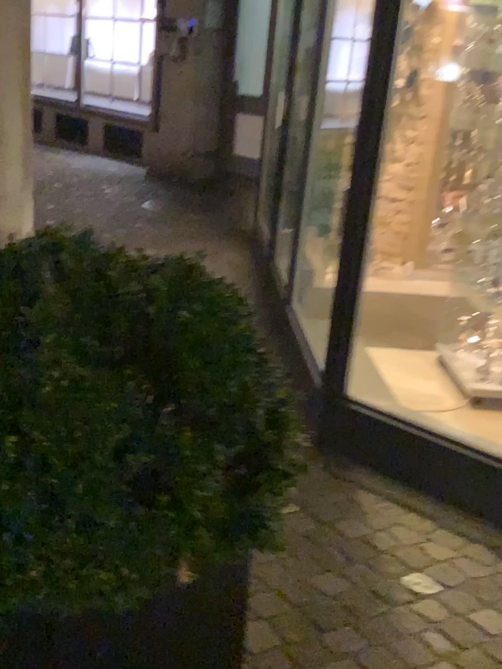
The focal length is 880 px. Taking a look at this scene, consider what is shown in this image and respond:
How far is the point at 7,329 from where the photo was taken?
141 centimetres

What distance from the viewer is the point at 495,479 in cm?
273

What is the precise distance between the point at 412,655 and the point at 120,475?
43.3 inches

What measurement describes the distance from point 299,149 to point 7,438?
3112 mm

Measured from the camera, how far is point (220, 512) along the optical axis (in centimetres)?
138

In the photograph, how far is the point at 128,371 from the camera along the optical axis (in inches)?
54.4

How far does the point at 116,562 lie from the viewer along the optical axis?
4.21 feet

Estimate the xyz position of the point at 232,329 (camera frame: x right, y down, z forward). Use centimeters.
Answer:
(-3, -1, 151)

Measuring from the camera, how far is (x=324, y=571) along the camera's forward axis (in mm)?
2438

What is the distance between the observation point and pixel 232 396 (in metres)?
1.46

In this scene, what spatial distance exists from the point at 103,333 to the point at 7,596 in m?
0.44

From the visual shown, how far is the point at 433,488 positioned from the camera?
9.36 ft

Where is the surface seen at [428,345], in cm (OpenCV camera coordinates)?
(90, 6, 451)

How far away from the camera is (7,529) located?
1248 mm

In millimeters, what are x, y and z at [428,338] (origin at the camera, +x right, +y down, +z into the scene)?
(913, 19, 4592)
